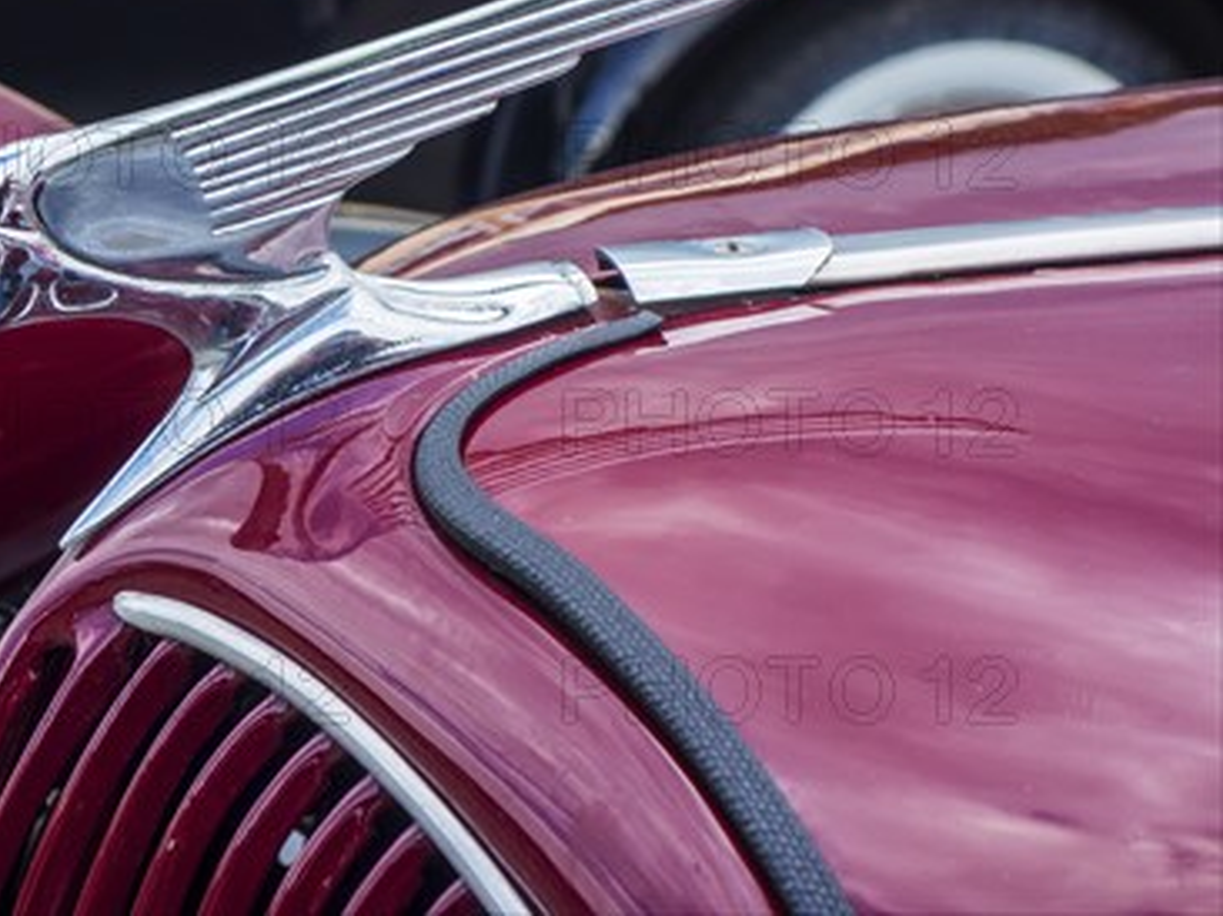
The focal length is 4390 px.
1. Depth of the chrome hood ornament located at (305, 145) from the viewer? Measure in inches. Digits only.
51.8
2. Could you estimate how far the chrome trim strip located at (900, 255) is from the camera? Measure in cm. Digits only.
132.0
